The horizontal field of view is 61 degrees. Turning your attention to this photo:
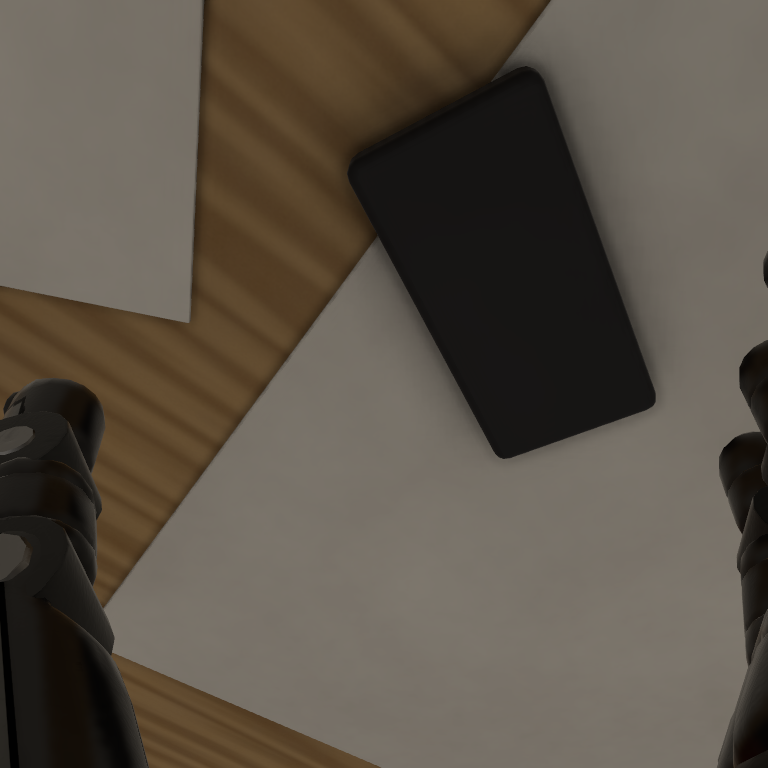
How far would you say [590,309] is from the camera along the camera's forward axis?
0.339m

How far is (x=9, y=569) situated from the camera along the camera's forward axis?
0.282ft

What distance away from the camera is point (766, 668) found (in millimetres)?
48

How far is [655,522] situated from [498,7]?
0.340 meters

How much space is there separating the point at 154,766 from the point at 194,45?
0.684m

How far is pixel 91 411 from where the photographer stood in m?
0.134

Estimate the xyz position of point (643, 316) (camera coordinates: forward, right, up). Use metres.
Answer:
(0.370, 0.148, 0.038)

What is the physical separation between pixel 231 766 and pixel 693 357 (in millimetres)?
602

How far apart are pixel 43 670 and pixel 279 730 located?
0.632 meters

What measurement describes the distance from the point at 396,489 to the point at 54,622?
374mm

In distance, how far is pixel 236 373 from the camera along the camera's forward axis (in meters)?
0.409

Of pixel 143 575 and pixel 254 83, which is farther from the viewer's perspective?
pixel 143 575

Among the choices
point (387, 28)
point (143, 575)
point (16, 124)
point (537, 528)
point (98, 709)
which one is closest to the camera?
point (98, 709)

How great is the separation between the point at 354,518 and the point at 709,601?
278 mm

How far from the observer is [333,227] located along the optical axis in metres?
0.355

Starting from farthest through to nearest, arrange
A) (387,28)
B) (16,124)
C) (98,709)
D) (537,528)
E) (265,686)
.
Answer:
(265,686) > (537,528) > (16,124) > (387,28) > (98,709)

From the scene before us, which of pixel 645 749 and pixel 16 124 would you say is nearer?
pixel 16 124

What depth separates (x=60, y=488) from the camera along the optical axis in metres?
0.107

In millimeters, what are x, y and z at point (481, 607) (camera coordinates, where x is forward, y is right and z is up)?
(510, 77, -176)

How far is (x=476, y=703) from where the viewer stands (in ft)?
1.899

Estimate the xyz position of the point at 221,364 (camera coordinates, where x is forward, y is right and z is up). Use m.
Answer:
(0.406, -0.102, 0.012)

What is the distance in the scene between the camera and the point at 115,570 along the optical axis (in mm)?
514

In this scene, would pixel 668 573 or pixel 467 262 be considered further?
pixel 668 573
